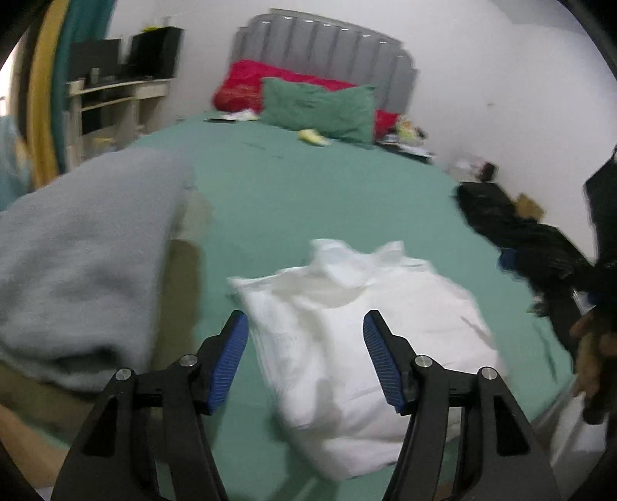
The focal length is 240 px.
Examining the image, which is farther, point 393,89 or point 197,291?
point 393,89

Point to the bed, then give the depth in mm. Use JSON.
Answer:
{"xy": [308, 185], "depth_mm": 510}

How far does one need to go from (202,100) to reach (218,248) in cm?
175.5

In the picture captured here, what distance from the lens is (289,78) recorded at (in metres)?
1.169

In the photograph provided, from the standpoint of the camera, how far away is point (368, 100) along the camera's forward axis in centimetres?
98.0

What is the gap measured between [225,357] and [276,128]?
1114mm

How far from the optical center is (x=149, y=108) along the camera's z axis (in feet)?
4.113

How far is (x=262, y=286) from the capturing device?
0.768ft

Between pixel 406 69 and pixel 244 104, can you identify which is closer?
pixel 244 104

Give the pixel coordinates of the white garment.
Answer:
(358, 347)

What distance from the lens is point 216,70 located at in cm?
129.6

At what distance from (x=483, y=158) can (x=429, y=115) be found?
83.3cm

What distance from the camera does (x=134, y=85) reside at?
0.925 metres

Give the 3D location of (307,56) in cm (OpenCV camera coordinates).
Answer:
(2.4, -140.3, 127.9)

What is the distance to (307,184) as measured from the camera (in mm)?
517

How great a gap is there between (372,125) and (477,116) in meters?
1.571

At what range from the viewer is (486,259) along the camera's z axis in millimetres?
446

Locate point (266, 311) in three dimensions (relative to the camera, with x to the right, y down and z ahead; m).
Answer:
(-0.034, 0.054, 0.213)

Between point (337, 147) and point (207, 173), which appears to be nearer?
point (207, 173)
